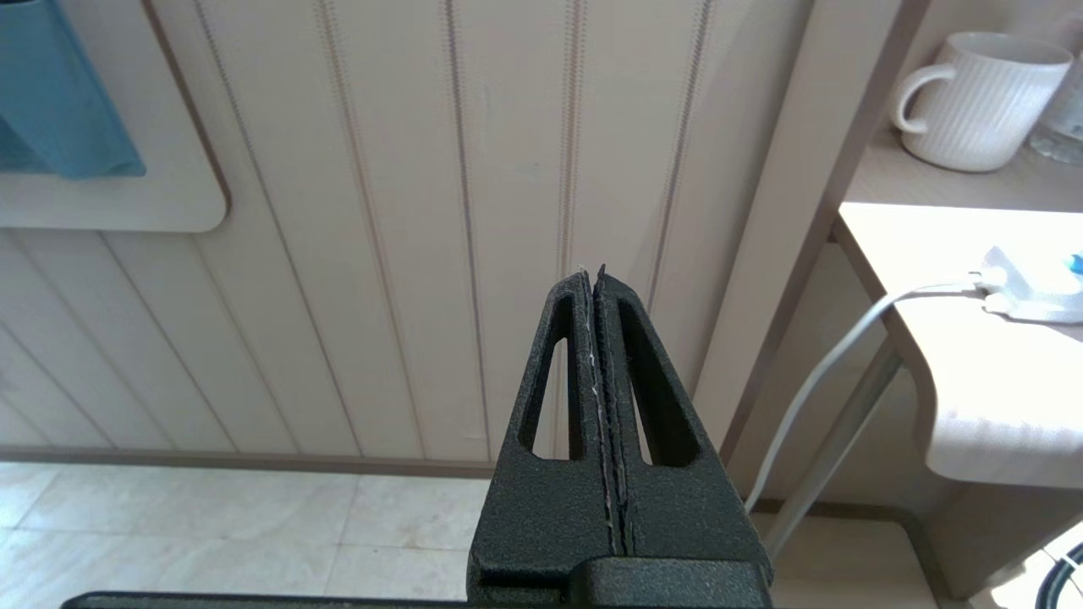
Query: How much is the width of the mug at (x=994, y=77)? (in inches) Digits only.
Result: 3.8
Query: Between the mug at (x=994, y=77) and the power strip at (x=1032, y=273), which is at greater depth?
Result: mug
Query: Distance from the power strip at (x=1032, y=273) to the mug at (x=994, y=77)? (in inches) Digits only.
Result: 7.7
